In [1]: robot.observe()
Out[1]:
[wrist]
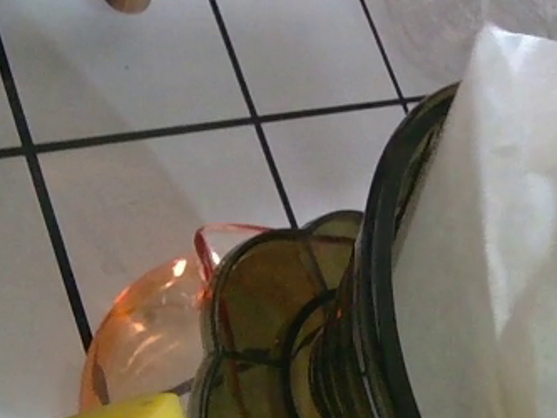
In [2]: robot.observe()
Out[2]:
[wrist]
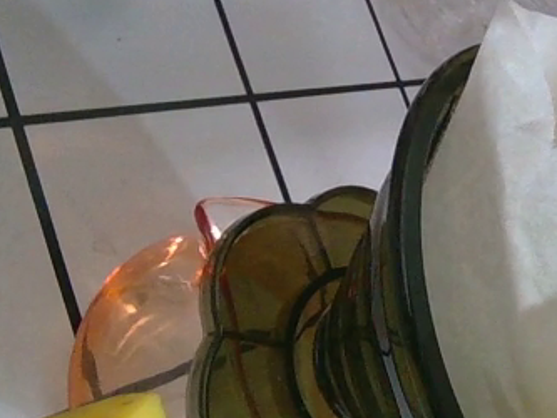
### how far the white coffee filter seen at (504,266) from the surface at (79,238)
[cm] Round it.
Roughly 18 centimetres in a straight line.

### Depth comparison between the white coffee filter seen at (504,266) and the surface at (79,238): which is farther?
The surface at (79,238) is the more distant one.

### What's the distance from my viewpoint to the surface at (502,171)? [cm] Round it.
8 centimetres from the camera.

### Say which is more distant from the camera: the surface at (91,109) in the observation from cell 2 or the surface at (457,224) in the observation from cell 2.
The surface at (91,109) in the observation from cell 2 is the farther one.

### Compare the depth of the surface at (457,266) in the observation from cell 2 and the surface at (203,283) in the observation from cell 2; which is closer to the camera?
The surface at (457,266) in the observation from cell 2, I think.

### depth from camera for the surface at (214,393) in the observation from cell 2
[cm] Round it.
15 centimetres, roughly.

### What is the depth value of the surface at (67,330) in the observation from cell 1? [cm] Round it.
That's 24 centimetres.

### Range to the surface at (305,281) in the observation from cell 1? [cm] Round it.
18 centimetres from the camera.

